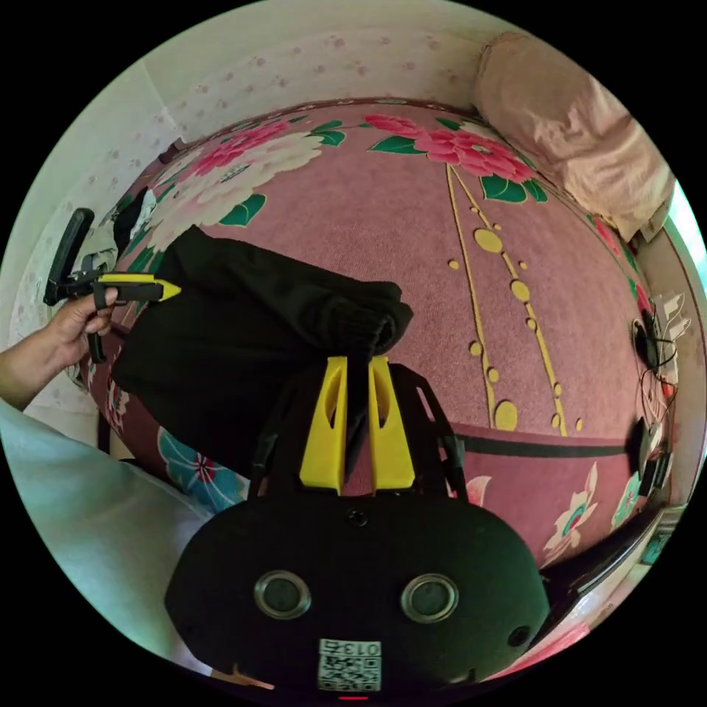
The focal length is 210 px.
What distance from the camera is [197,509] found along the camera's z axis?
19.1 cm

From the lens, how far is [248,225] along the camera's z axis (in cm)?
30.2

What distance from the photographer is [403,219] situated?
0.906 ft

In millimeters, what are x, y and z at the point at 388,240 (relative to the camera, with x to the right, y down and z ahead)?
(46, -167, 264)

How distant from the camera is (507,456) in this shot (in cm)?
17.9

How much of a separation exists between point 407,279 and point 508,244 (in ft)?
0.666

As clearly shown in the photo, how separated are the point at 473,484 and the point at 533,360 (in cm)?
16.7

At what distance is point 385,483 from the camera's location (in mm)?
59

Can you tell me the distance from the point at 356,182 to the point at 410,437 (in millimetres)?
445

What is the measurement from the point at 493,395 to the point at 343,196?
389 millimetres

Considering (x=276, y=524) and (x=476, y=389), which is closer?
(x=276, y=524)

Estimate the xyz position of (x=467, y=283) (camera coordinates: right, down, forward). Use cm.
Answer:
(14.5, -9.8, 23.8)

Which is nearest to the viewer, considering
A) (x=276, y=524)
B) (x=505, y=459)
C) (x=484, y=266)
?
(x=276, y=524)

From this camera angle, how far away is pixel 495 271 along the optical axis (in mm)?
240

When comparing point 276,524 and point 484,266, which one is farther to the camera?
point 484,266

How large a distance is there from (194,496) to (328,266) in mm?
370

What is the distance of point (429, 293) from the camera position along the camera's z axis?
0.779 feet

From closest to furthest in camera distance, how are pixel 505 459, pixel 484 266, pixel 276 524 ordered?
1. pixel 276 524
2. pixel 505 459
3. pixel 484 266

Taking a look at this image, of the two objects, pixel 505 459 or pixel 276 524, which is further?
pixel 505 459

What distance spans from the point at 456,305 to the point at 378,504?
9.46 inches

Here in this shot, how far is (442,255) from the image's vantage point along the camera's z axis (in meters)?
0.252

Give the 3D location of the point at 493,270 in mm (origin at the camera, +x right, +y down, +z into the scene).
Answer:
(194, -124, 241)

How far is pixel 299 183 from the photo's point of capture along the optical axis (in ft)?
1.086
